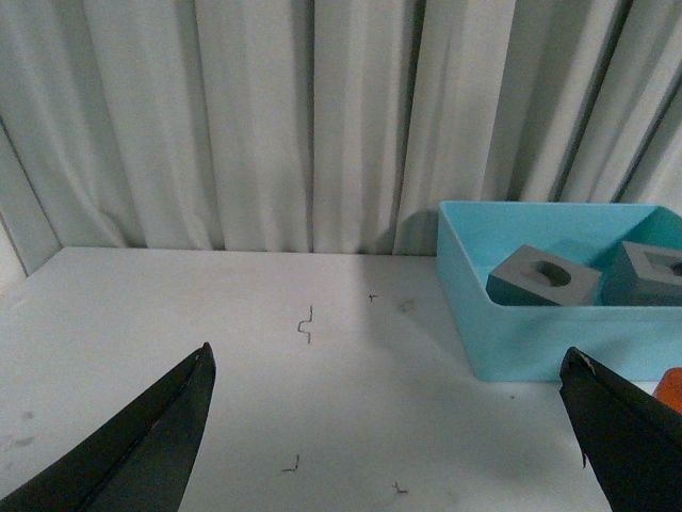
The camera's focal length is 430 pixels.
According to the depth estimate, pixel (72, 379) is 0.436 m from the camera.
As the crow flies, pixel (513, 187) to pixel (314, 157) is 0.282 m.
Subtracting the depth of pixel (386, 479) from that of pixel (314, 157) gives 0.208 m.
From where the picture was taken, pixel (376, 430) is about 0.389 m away.
